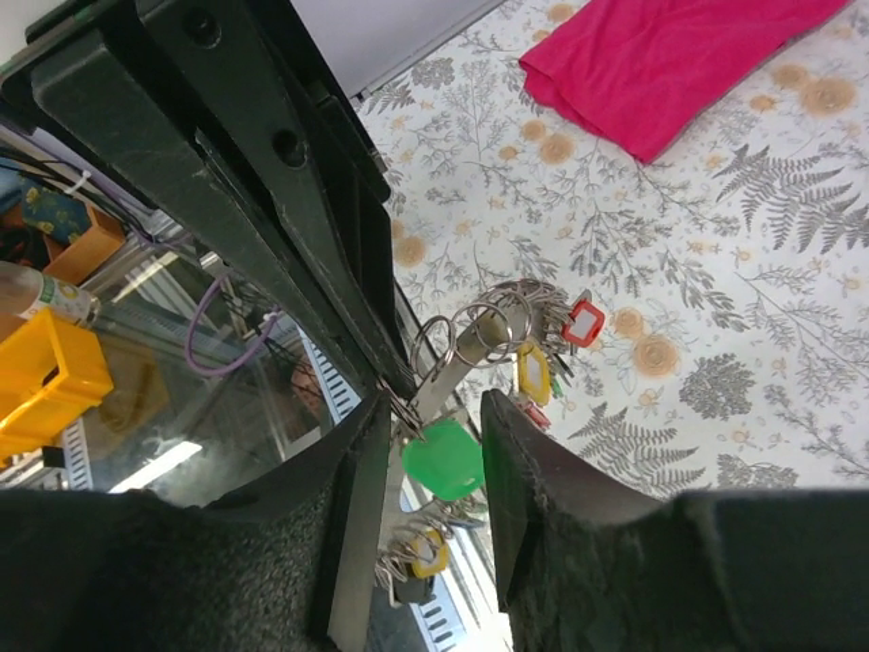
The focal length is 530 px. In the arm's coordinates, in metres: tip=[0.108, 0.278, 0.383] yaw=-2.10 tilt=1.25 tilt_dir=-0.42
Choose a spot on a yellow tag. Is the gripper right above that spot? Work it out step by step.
Yellow tag: at (535, 383)
Spot straight below the gripper: (469, 419)
Gap right in the image ≈ 0.018 m
Gap up in the image ≈ 0.017 m
Image right, in the arm's axes = (cos(yaw), sin(yaw)) = (cos(-2.10), sin(-2.10)) = (-0.505, -0.863)
Image up, in the arm's axes = (-sin(yaw), cos(yaw)) = (0.863, -0.505)
Move = gap right × image right + gap up × image up = 0.018 × (-0.505, -0.863) + 0.017 × (0.863, -0.505) = (0.006, -0.024) m
New position = tip + move = (0.108, 0.278) + (0.006, -0.024) = (0.114, 0.254) m
Length of the move = √(0.006² + (-0.024)²) = 0.025 m
Lined up (within 0.02 m)? 0.025 ≥ 0.02, so no
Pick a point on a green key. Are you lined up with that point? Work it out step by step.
Green key: at (444, 462)
Spot straight below the gripper: (469, 419)
Gap right in the image ≈ -0.010 m
Gap up in the image ≈ -0.014 m
Image right, in the arm's axes = (cos(yaw), sin(yaw)) = (cos(-2.10), sin(-2.10)) = (-0.505, -0.863)
Image up, in the arm's axes = (-sin(yaw), cos(yaw)) = (0.863, -0.505)
Move = gap right × image right + gap up × image up = -0.010 × (-0.505, -0.863) + (-0.014) × (0.863, -0.505) = (-0.007, 0.016) m
New position = tip + move = (0.108, 0.278) + (-0.007, 0.016) = (0.101, 0.294) m
Length of the move = √((-0.007)² + 0.016²) = 0.017 m
Lined up (within 0.02 m)? 0.017 < 0.02, so yes
